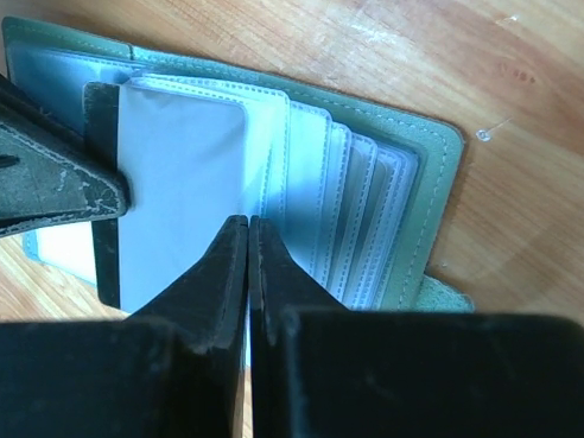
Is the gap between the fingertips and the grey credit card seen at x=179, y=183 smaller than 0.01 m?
No.
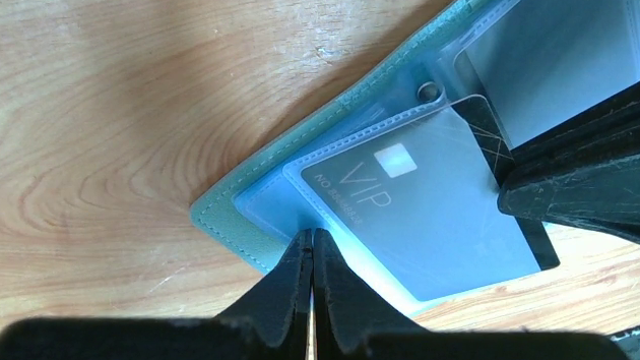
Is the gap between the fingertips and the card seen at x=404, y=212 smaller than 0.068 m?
Yes.
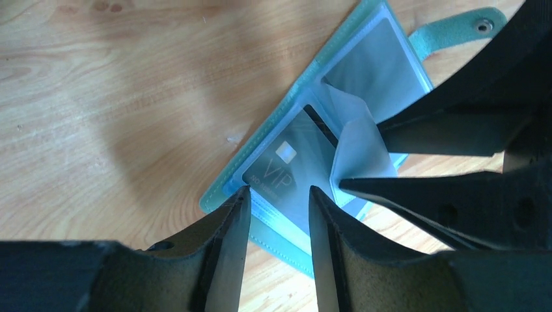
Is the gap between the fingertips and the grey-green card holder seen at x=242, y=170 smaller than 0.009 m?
No.
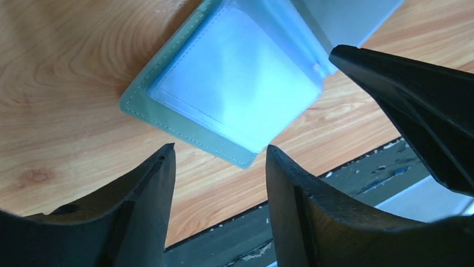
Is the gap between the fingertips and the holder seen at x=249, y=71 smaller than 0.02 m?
No.
